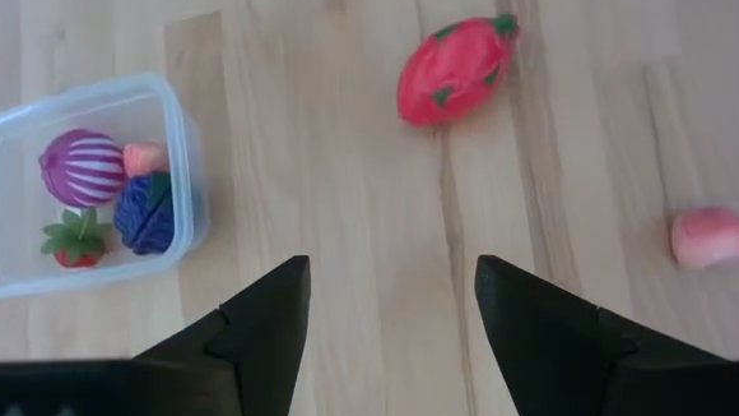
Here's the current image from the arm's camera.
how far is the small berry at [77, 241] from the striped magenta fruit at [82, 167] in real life Taking depth into account, the striped magenta fruit at [82, 167] and the small berry at [77, 241] are 5.2 centimeters apart.
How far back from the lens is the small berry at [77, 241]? Measured from the camera, the small berry at [77, 241] is 27.6 centimeters away.
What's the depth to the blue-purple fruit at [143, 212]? The blue-purple fruit at [143, 212] lies at roughly 24.3 centimeters from the camera.
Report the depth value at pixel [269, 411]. The distance from the camera to pixel [269, 411] is 7.3 centimeters.
